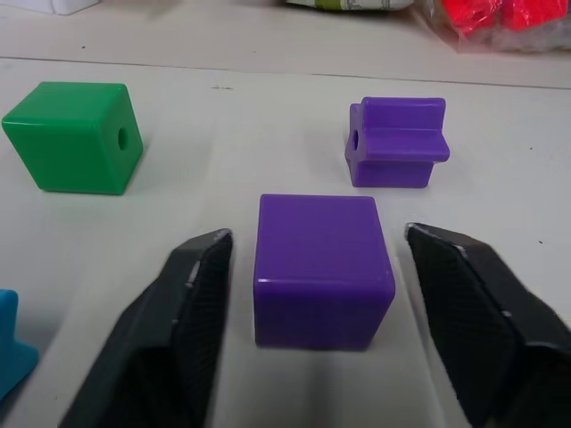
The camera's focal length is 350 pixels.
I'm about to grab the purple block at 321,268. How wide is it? 3.0 cm
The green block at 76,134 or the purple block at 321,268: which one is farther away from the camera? The green block, it's more distant.
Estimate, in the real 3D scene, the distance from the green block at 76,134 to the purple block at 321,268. 9.0 cm or so.
